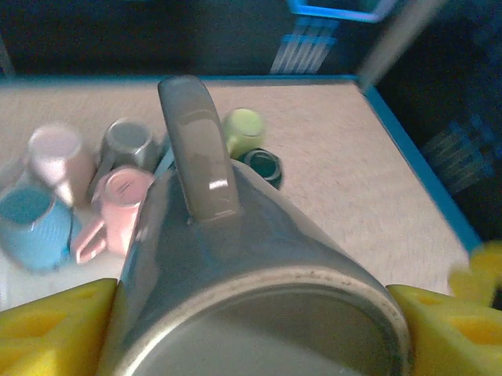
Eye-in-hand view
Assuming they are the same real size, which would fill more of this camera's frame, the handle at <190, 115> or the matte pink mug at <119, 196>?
The handle

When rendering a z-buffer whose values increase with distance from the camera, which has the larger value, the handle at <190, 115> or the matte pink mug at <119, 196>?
The matte pink mug

